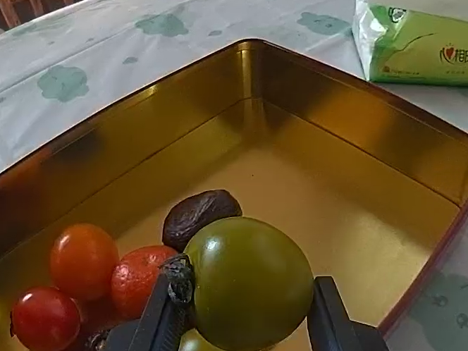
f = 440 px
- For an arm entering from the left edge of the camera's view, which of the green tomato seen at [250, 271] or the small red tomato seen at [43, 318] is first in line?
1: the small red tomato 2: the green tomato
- 1
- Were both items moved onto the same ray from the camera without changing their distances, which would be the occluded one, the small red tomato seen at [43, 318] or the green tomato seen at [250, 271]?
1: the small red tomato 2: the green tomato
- 1
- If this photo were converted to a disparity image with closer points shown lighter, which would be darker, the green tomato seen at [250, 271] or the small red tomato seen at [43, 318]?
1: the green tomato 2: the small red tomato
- 2
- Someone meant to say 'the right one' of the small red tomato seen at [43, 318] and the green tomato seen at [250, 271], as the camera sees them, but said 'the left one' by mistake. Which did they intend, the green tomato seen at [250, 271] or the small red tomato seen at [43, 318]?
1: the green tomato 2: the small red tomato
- 1
